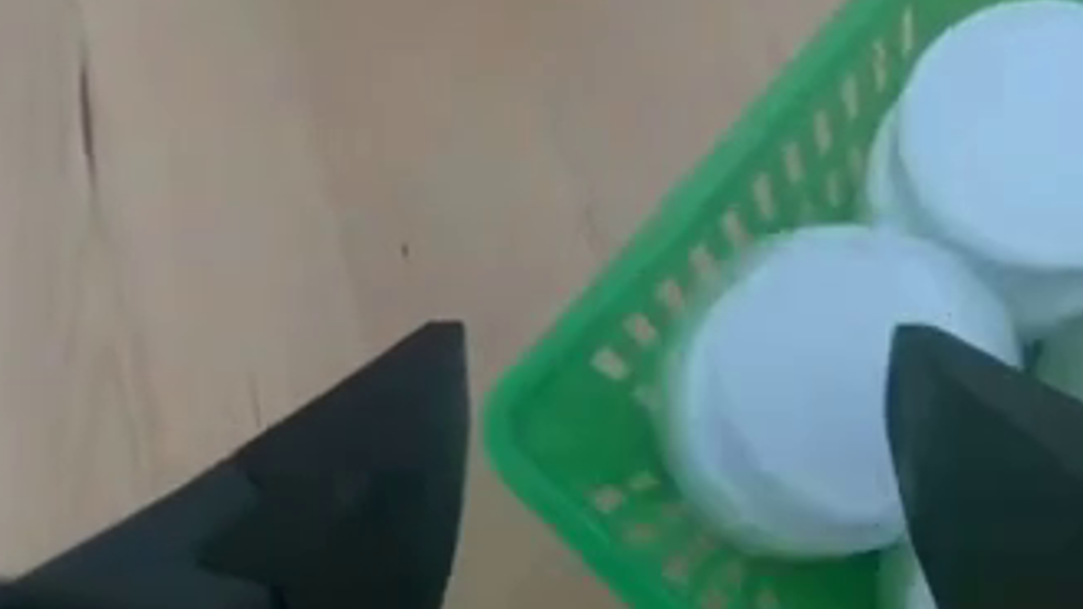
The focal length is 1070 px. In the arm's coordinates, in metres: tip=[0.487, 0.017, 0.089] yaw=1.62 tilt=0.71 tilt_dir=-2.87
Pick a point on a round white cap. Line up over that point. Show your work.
Round white cap: at (1048, 123)
Spot straight below the gripper: (702, 432)
Gap right in the picture ≈ 0.045 m
Gap up in the picture ≈ 0.036 m
Picture right, in the arm's axes = (cos(yaw), sin(yaw)) = (cos(1.62), sin(1.62)) = (-0.049, 0.999)
Picture up, in the arm's axes = (-sin(yaw), cos(yaw)) = (-0.999, -0.049)
Move = gap right * picture right + gap up * picture up = 0.045 * (-0.049, 0.999) + 0.036 * (-0.999, -0.049) = (-0.038, 0.043) m
Target = tip + move = (0.487, 0.017) + (-0.038, 0.043) = (0.449, 0.060) m
Length of the move = sqrt((-0.038)^2 + 0.043^2) = 0.057 m
Lined up to begin with (within 0.02 m)? 0.057 >= 0.02, so no
